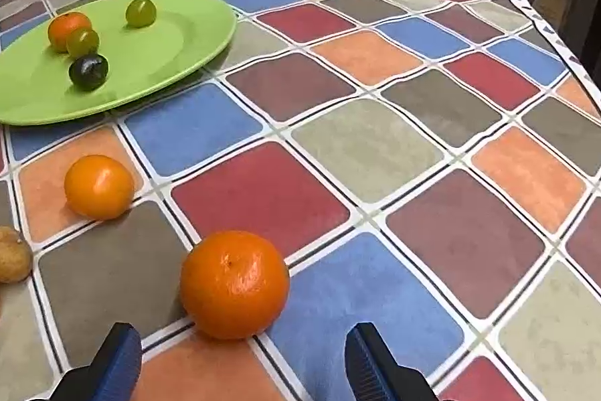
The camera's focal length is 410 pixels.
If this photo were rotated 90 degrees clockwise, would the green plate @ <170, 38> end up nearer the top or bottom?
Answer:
top
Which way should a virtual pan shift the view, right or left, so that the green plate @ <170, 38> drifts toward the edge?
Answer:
right
